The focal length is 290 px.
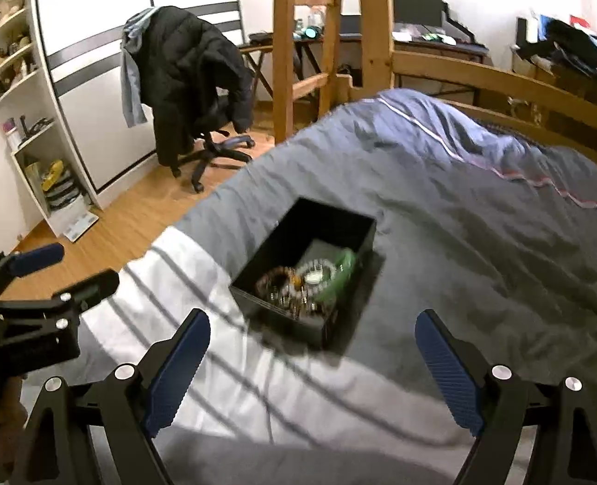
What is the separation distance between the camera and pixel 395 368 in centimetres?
28.2

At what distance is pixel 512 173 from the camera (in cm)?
47.5

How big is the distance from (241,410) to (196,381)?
66 millimetres

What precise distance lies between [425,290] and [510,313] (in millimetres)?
126

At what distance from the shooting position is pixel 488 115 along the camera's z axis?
0.67 metres

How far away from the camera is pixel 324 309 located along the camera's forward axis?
357mm

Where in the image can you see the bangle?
(348, 262)

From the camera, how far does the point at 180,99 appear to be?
1181 mm

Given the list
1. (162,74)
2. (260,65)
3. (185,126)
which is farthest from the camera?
(260,65)

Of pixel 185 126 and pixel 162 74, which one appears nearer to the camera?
pixel 162 74

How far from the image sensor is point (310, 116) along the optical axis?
87.03 inches

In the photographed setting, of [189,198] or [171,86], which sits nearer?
[171,86]

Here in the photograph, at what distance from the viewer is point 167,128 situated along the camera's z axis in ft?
4.17

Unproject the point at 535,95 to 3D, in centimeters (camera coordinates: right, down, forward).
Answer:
(68.1, -42.8, 52.9)

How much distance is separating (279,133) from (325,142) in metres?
0.30

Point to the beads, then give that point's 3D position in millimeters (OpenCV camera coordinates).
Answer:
[278, 280], at (-28, 53, 397)

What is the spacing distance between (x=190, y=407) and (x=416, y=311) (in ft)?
0.97

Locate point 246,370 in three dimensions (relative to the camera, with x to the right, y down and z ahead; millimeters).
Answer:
(-61, 145, 299)

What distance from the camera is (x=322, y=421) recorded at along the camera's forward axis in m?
0.25
